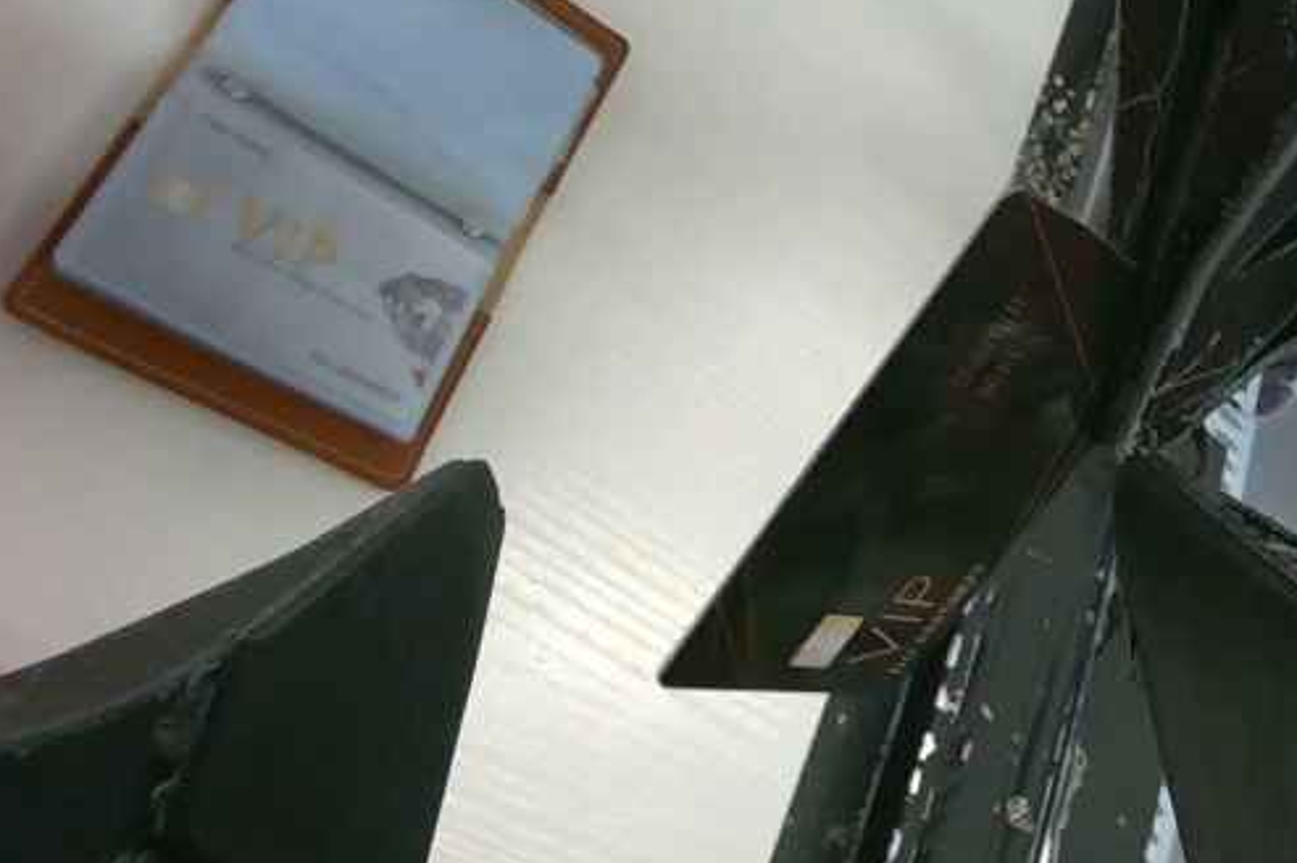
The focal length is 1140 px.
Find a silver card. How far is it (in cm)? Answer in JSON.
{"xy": [277, 259], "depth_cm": 29.5}
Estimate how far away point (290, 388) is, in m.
0.291
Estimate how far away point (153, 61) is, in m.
0.298
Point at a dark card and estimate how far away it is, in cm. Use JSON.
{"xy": [919, 459], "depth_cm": 15.6}
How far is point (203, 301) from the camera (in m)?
0.284
